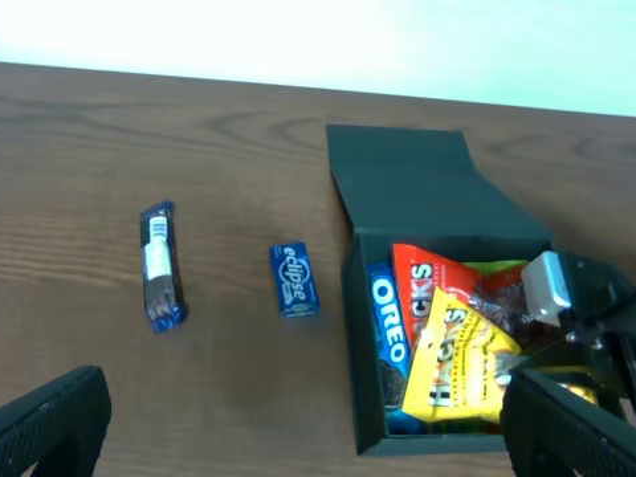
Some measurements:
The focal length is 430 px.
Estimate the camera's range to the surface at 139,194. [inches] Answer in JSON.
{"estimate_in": 19.5}
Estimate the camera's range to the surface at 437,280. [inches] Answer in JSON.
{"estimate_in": 15.9}
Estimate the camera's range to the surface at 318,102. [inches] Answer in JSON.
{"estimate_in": 24.8}
